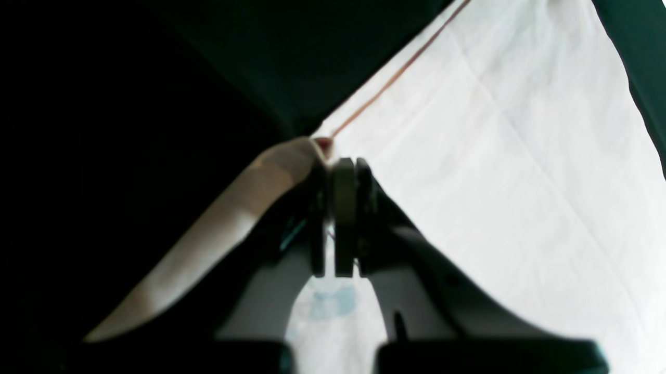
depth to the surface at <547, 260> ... 19.4 cm
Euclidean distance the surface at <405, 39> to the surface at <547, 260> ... 17.5 cm
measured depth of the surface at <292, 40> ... 14.1 cm
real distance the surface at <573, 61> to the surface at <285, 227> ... 24.5 cm
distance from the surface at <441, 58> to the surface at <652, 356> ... 32.9 cm
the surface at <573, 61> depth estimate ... 20.2 cm
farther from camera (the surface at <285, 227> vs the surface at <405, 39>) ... the surface at <405, 39>
